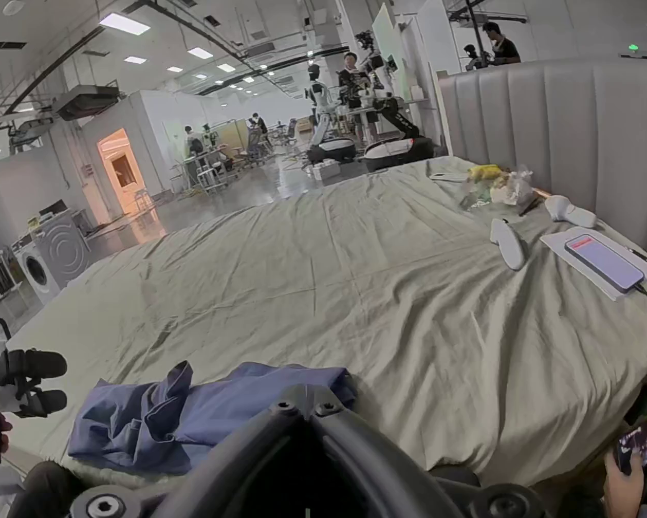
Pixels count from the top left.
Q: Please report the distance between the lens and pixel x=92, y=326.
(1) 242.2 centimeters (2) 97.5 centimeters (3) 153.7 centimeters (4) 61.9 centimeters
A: 4
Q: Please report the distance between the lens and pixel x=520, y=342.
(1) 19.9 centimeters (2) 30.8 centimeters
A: 2
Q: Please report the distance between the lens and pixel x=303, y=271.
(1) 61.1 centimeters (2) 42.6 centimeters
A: 1
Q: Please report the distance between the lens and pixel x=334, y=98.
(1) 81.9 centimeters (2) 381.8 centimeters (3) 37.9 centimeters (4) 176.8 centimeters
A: 2
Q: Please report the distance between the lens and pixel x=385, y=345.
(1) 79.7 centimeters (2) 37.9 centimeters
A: 2
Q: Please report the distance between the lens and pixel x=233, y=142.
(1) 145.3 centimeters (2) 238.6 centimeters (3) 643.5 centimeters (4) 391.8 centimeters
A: 3
